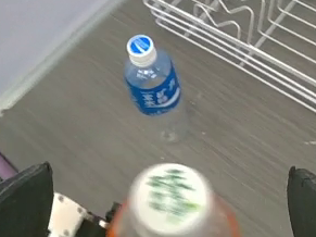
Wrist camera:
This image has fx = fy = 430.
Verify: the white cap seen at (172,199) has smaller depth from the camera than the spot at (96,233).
Yes.
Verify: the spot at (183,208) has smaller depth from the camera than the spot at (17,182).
No.
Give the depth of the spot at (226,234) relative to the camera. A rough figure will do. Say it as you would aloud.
Nineteen centimetres.
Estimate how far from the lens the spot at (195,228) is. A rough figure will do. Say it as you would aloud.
Fifteen centimetres.
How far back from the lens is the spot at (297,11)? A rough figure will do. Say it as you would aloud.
Seventy centimetres.
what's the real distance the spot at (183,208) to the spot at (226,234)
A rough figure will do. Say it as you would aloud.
Five centimetres.
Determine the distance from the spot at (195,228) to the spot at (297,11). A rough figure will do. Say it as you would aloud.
Sixty-three centimetres.
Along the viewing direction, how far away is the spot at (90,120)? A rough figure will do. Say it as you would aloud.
Sixty-nine centimetres.
